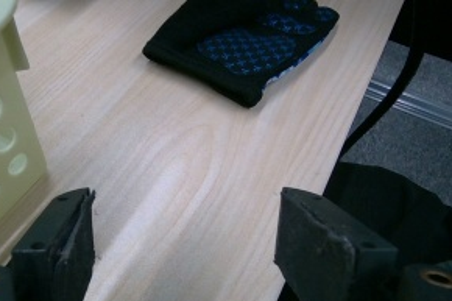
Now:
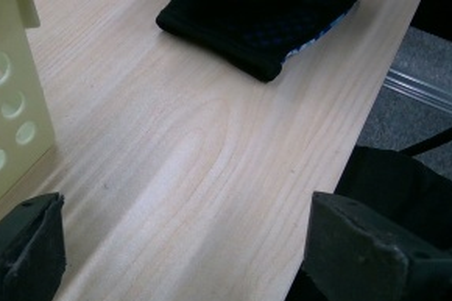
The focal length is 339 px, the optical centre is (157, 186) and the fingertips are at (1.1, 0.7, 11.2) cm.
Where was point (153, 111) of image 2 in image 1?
[140, 138]
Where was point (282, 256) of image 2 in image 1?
[266, 277]
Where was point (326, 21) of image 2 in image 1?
[303, 48]
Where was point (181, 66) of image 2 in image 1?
[167, 94]
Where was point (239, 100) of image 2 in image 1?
[223, 126]
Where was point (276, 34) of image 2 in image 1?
[256, 62]
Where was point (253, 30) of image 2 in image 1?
[234, 59]
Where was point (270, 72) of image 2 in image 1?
[251, 98]
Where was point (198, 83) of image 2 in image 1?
[184, 110]
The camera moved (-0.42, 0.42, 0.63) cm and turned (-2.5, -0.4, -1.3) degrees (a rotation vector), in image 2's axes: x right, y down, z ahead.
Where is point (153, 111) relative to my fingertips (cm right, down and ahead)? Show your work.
In image 1: (140, 138)
Lens distortion: small
With the camera's turn undone = (140, 138) rotated by (2.5, 0.4, 1.3) degrees = (144, 122)
Disparity in y = 122 - 111 = 11 px
Pixels from centre = 122 - 186 = -64 px
Depth = (focal length * move down - pixels from centre * move ahead) / disparity = (339 * 0.42 - (-64) * 0.63) / 11 = (142.38 - (-40.32)) / 11 = 182.7 / 11 = 16.6 cm
Right of the camera = (x - centre x) * depth / focal length = (153 - 157) * 16.6 / 339 = -0.2 cm
Down from the camera = (y - centre y) * depth / focal length = (111 - 186) * 16.6 / 339 = -3.7 cm
From the fingertips = (right, down, depth) - fingertips = (-0.2, -3.7, 16.6) - (1.1, 0.7, 11.2) = (-1.3, -4.4, 5.4) cm
If I closed now, would that point be between the fingertips? no
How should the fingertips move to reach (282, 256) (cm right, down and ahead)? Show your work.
In image 1: (266, 277)
Lens distortion: small
With the camera's turn undone = (266, 277) rotated by (2.5, 0.4, 1.3) degrees = (266, 264)
Disparity in x = 266 - 282 = -16 px
Pixels from centre = 266 - 157 = 109 px
Depth = (focal length * move right - pixels from centre * move ahead) / disparity = (339 * (-0.42) - 109 * 0.63) / (-16) = (-142.38 - 68.67) / (-16) = -211.05 / (-16) = 13.2 cm
Right of the camera = (x - centre x) * depth / focal length = (282 - 157) * 13.2 / 339 = 4.9 cm
Down from the camera = (y - centre y) * depth / focal length = (256 - 186) * 13.2 / 339 = 2.7 cm
From the fingertips = (right, down, depth) - fingertips = (4.9, 2.7, 13.2) - (1.1, 0.7, 11.2) = (3.8, 2.0, 2.0) cm
If I closed now, would that point be between the fingertips? no
